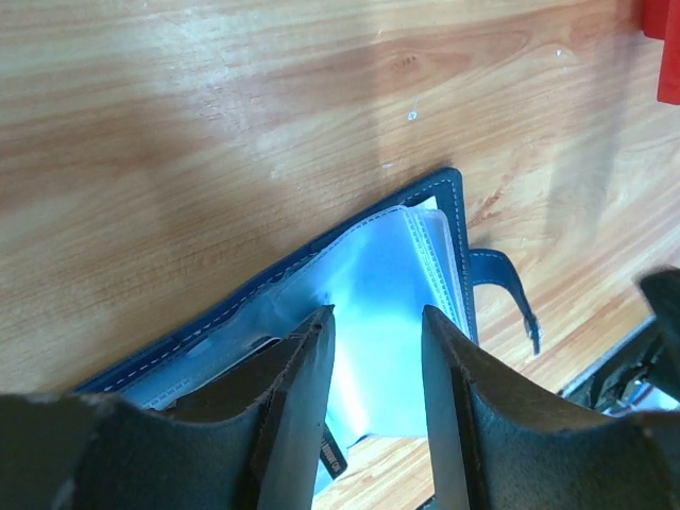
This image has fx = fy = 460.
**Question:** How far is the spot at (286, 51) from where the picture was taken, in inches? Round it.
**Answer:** 4 in

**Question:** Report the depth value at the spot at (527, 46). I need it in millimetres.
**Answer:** 149 mm

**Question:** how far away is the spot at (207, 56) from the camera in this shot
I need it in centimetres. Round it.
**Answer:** 10 cm

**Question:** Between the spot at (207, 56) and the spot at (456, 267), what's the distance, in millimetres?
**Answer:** 113 mm

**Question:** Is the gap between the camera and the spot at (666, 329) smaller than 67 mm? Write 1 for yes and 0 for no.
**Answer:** 0

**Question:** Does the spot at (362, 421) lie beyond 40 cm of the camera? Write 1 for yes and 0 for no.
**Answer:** 0

